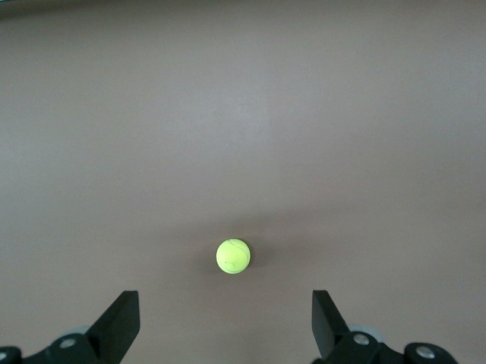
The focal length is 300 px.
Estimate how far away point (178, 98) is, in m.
0.551
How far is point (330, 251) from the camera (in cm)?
58.6
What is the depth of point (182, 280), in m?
0.597
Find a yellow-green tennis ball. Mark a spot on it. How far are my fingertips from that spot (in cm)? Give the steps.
Where the fingertips would meet: at (226, 296), depth ~ 16.4 cm
Yellow-green tennis ball: at (233, 252), depth ~ 55.5 cm
Forward = object depth - fingertip depth = 55.5 - 16.4 = 39.1 cm
Right of the fingertips ~ -1.2 cm
Down from the fingertips ~ 6.4 cm
Distance = sqrt(forward**2 + right**2 + down**2) = sqrt(39.1**2 + (-1.2)**2 + 6.4**2) = 39.6 cm
